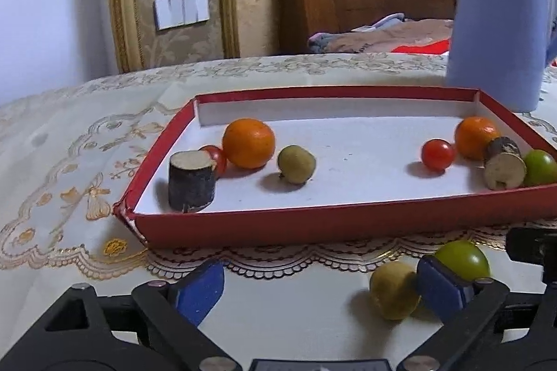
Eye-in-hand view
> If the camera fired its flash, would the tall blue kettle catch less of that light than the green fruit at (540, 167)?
yes
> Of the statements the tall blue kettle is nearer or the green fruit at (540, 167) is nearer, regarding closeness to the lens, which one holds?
the green fruit is nearer
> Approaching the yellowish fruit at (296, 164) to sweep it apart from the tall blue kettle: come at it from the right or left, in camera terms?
right
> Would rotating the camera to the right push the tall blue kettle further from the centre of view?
no
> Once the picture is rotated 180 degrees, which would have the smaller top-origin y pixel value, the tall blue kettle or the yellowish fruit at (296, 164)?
the yellowish fruit
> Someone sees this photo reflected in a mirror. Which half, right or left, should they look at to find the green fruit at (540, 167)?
left
